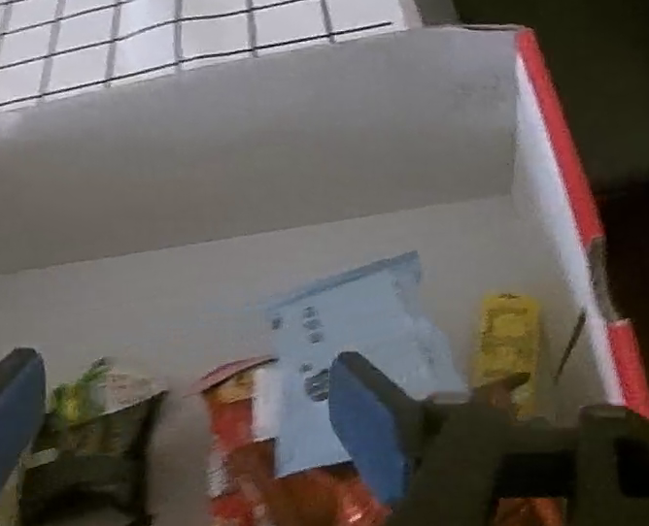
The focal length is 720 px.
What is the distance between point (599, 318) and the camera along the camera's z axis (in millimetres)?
204

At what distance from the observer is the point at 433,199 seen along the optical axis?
336 millimetres

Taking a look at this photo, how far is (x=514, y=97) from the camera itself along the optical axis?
28.0 centimetres

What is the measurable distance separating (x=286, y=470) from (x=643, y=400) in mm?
103

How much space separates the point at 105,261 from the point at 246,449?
0.504 feet

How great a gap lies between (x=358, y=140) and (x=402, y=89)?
3.2 centimetres

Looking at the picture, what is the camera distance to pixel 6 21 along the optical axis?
47.4 centimetres

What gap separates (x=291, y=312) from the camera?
24.7 cm

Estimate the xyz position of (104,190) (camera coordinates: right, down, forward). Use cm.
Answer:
(-9.7, -3.2, 30.8)

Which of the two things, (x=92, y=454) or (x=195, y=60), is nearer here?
(x=92, y=454)

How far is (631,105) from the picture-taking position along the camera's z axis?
74.1 centimetres

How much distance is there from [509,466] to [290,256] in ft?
0.844

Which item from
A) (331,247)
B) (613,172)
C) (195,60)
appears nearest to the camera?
(331,247)

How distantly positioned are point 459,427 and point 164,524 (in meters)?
0.210

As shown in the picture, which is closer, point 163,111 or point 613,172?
point 163,111

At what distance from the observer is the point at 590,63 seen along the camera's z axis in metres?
0.775

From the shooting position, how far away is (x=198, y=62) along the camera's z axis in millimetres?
416

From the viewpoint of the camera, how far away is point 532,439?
8.9 centimetres

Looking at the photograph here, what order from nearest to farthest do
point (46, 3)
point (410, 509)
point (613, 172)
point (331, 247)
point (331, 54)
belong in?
point (410, 509) < point (331, 54) < point (331, 247) < point (46, 3) < point (613, 172)

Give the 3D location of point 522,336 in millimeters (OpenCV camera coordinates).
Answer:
(82, 31, 291)

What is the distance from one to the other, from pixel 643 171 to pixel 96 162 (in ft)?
1.969

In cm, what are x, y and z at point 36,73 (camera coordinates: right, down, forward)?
(-18.9, -12.5, 44.0)

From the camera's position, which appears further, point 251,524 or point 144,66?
point 144,66
